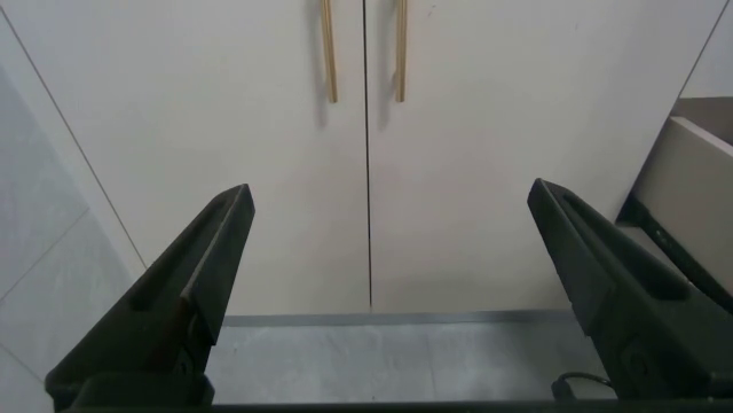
From the viewpoint of this shot, is the spot at pixel 393,23 under 9 in away? Return a boolean.
Answer: false
How distant is the spot at pixel 393,23 from the spot at pixel 356,91? Report lengths in inches. Reply in plain English.
Answer: The direct distance between the spot at pixel 356,91 and the spot at pixel 393,23 works out to 3.1 in.
How far off is the spot at pixel 91,94 from whoever took this picture? Report lengths in inches. Reply in plain English.
Answer: The camera's distance to the spot at pixel 91,94 comes out to 16.7 in.
